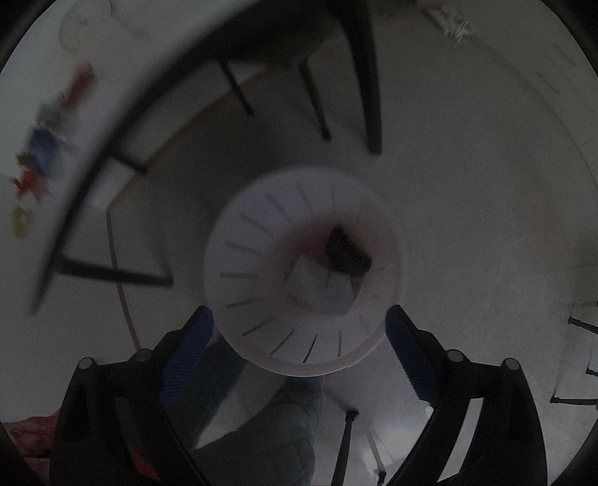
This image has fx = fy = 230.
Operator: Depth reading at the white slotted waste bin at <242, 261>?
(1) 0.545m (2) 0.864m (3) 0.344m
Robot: 3
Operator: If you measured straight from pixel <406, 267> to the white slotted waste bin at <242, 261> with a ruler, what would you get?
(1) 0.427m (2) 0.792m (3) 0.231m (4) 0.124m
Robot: 3
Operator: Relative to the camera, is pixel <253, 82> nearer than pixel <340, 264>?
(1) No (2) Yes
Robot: 1
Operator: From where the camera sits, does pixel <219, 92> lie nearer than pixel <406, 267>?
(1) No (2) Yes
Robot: 1
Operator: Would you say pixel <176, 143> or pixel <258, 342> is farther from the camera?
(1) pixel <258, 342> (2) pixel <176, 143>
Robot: 2
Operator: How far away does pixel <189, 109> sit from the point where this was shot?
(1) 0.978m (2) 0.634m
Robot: 1
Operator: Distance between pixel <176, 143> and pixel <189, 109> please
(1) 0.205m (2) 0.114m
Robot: 1
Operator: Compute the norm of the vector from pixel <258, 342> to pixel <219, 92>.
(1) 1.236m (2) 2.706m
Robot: 1
